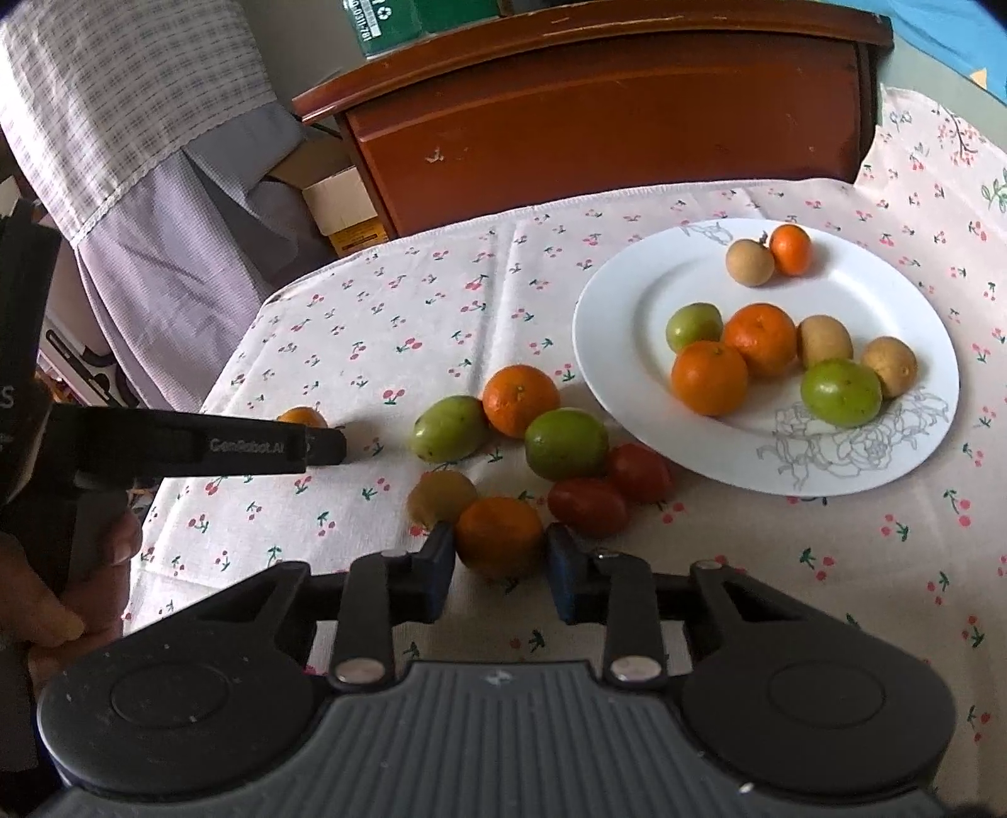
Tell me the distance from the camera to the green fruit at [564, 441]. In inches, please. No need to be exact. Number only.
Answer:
7
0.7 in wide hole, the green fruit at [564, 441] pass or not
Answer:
Nope
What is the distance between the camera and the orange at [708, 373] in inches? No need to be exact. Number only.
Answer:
7
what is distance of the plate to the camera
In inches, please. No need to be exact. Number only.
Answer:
6
